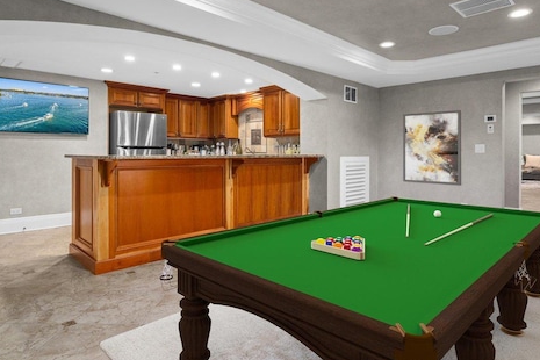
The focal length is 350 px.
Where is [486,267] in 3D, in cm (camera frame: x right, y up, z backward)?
(86, -35, -139)

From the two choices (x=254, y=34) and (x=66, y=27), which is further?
(x=254, y=34)

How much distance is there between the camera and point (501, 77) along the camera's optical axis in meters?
4.89

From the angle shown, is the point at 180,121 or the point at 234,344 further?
the point at 180,121

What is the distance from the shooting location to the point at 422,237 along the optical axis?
1902 millimetres

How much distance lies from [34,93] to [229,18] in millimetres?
4003

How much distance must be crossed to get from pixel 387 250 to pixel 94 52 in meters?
4.49

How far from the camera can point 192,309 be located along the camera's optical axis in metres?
1.74

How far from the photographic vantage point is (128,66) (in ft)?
16.9

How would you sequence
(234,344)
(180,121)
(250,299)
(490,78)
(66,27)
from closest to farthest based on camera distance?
(250,299) < (234,344) < (66,27) < (490,78) < (180,121)

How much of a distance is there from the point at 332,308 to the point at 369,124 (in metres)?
5.37

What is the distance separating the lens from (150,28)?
10.4 ft

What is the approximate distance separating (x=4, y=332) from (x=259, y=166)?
120 inches

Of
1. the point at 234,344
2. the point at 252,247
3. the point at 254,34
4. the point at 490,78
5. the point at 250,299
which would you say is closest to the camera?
the point at 250,299

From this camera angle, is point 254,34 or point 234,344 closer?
point 234,344

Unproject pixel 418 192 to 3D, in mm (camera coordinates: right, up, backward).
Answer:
(2510, -196, -5802)

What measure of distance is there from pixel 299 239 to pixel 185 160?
2.28 metres

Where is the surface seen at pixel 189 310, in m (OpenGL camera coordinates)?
(-0.39, -0.64, -1.74)

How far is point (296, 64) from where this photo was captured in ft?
15.0

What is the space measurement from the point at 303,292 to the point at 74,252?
3452 millimetres

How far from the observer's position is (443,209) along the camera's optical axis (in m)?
2.81

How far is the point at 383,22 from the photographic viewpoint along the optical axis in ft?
11.5

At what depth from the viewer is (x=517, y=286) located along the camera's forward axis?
80.8 inches
